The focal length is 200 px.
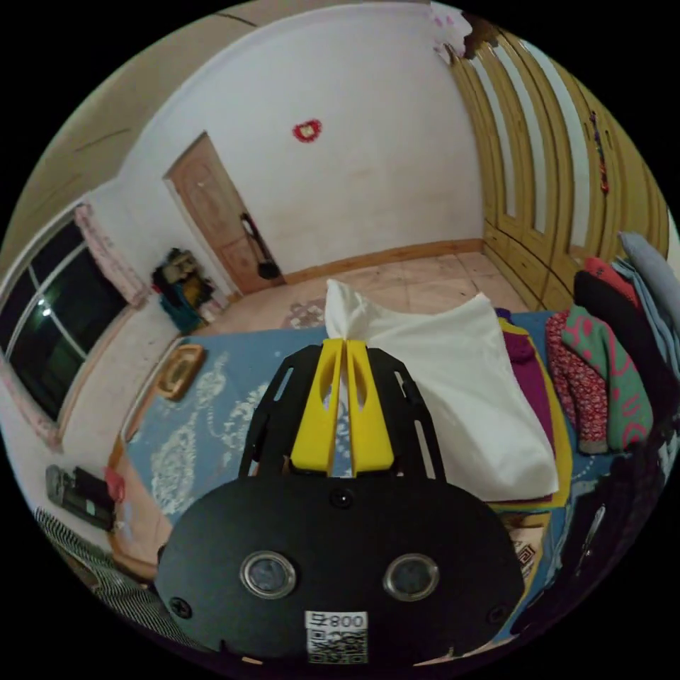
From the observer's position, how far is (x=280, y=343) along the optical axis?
984mm

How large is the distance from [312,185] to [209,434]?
2.61 meters

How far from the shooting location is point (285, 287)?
9.737ft

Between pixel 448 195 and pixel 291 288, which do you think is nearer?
pixel 448 195

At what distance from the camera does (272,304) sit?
107.78 inches

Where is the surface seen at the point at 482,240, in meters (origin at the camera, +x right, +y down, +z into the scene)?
(1.821, -1.369, 1.968)

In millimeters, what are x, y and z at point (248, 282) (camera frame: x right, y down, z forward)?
(-1671, -1139, 3197)

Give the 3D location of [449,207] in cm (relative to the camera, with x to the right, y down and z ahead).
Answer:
(127.2, -163.7, 180.8)

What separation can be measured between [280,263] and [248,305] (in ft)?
2.91

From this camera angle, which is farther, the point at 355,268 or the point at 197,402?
the point at 355,268

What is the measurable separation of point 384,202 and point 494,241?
136.5 centimetres

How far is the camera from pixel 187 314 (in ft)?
9.83

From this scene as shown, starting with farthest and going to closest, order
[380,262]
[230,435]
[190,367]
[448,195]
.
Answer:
[380,262] > [448,195] > [190,367] > [230,435]

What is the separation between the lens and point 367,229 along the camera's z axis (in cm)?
223.4

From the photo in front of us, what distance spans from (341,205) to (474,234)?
172.1 centimetres

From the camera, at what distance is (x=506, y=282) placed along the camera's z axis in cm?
163.3

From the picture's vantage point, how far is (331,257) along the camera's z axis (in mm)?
2608

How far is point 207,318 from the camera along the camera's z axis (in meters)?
3.14

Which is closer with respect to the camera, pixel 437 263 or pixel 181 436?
pixel 181 436

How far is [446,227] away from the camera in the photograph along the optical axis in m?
2.00

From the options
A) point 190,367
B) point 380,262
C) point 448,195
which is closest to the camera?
point 190,367

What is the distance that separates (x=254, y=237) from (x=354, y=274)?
158.7cm

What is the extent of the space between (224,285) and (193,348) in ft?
8.45
